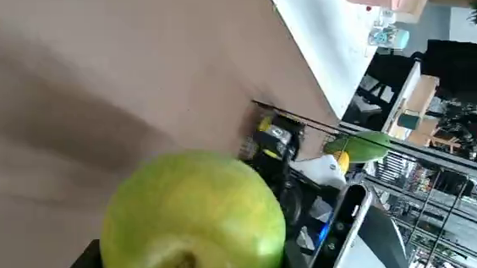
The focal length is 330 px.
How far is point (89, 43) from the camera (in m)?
0.465
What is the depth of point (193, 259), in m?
0.118
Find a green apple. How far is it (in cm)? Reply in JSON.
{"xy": [194, 232], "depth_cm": 11.5}
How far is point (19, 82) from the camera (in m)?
0.415
